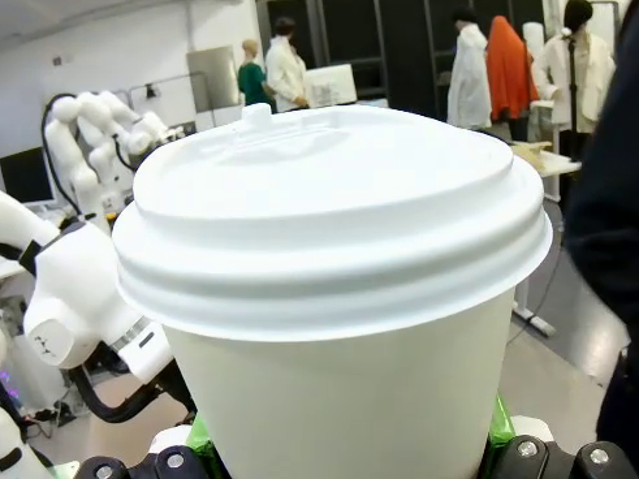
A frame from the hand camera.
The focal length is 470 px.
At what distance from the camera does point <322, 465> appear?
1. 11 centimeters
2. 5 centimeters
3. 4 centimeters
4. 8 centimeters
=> 4
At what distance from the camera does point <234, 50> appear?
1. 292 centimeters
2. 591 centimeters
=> 2
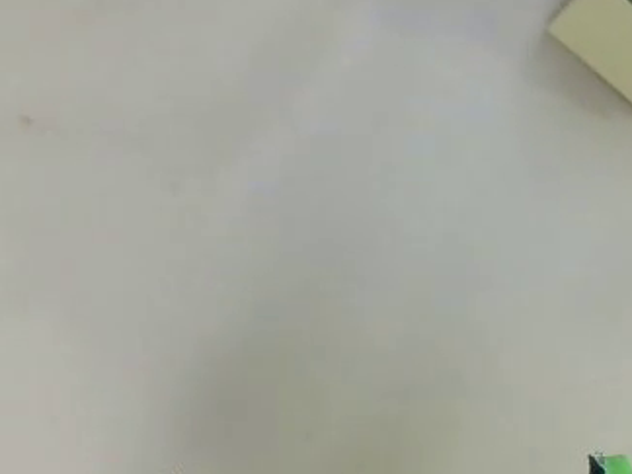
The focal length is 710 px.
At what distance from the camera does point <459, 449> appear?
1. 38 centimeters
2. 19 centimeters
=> 1
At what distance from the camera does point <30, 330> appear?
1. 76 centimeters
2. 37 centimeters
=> 2
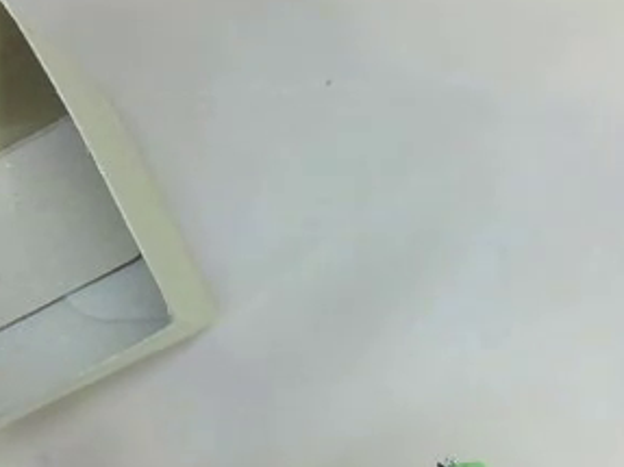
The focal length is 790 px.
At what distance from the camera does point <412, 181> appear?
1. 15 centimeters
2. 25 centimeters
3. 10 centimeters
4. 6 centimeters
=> 2
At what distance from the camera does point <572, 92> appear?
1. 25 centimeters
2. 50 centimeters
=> 1
